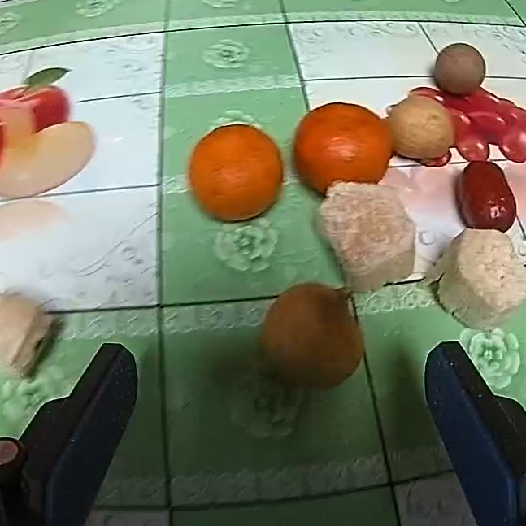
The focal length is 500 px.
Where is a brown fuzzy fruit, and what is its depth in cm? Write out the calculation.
Pixel: (310, 336)
Edges: (311, 283), (311, 387)
Size in pixels = 387 - 283 = 104 px
Actual size ≈ 2.7 cm
Depth = focal length · actual size / size in pixels = 500 · 2.7 / 104 = 13.0 cm
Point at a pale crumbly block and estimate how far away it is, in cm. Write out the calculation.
Pixel: (365, 223)
Edges: (345, 182), (393, 282)
Size in pixels = √((393 - 345)² + (282 - 182)²) = 111 px
Actual size ≈ 3.3 cm
Depth = focal length · actual size / size in pixels = 500 · 3.3 / 111 = 14.9 cm
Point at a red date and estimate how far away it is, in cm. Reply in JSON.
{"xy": [487, 204], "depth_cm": 15.4}
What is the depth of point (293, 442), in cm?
12.4
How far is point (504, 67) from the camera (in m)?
0.217
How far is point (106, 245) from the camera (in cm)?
15.7
